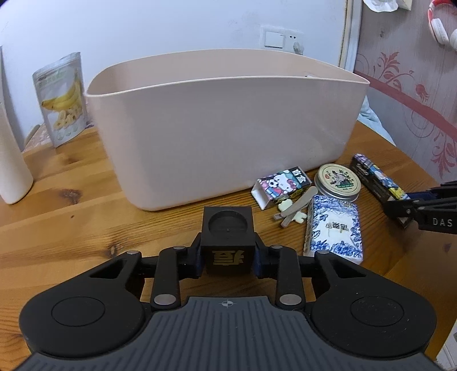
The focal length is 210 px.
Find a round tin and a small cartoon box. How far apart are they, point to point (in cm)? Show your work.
Round tin: at (334, 181), depth ≈ 20.4 cm
Small cartoon box: at (270, 189), depth ≈ 18.6 cm
Difference across the image ≈ 7.4 cm
Depth difference = 20.4 − 18.6 = 1.8 cm
Straight-line distance = √(difference across the image² + depth difference²) = √(7.4² + 1.8²) = 7.6 cm
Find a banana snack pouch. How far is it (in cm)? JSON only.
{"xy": [59, 88], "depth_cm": 25.0}
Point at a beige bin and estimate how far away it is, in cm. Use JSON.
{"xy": [191, 126], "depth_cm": 13.6}
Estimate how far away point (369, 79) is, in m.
0.626
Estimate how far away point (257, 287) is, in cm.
14.3
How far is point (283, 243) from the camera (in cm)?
17.1
